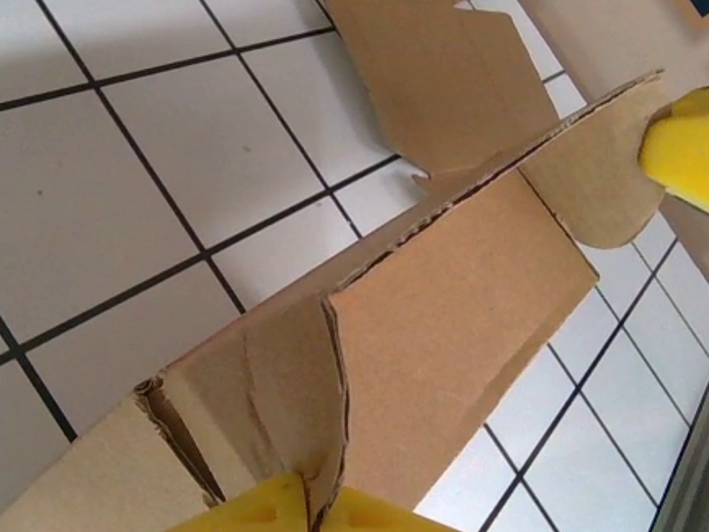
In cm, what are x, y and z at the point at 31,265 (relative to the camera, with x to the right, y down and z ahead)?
(-13.2, 0.0, 25.4)

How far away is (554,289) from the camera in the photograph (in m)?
0.19

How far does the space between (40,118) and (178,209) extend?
0.244 feet

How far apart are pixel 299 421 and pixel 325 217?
0.948 ft

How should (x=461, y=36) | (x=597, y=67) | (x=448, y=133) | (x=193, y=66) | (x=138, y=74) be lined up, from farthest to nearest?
1. (x=597, y=67)
2. (x=461, y=36)
3. (x=448, y=133)
4. (x=193, y=66)
5. (x=138, y=74)

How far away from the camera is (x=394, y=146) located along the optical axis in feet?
1.40

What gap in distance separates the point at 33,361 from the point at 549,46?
597 millimetres

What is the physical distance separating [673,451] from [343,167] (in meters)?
0.33

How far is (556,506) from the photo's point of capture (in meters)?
0.39

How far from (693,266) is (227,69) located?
512mm

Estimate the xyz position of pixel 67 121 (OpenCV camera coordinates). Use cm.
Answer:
(-13.3, -6.7, 29.1)

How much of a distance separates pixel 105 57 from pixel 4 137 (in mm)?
76

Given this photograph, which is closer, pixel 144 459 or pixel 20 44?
pixel 144 459

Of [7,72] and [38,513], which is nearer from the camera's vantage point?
[38,513]

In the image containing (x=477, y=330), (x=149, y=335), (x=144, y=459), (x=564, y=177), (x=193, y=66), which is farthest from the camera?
(x=193, y=66)

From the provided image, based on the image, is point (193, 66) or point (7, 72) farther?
point (193, 66)

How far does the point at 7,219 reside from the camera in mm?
255

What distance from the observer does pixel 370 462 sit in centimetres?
12.8

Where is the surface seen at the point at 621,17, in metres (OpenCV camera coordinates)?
(0.260, -0.244, 0.658)

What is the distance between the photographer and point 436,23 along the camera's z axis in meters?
0.54

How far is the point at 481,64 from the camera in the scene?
549 mm

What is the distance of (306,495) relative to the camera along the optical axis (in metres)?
0.08

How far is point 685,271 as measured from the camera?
0.65m
